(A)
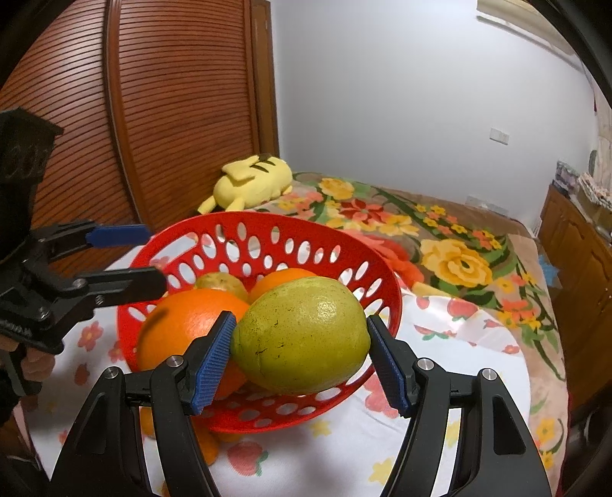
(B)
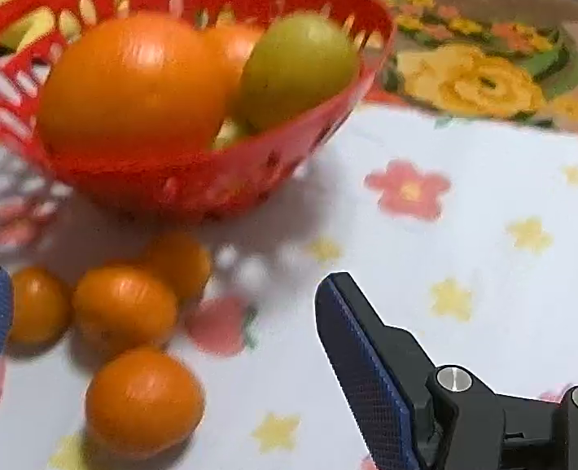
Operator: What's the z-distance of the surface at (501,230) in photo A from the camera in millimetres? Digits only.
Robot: 850
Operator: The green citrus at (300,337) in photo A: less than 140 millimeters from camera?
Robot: Yes
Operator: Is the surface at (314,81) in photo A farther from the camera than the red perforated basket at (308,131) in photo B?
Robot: Yes
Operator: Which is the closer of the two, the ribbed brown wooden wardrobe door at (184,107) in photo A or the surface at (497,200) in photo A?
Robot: ribbed brown wooden wardrobe door at (184,107) in photo A
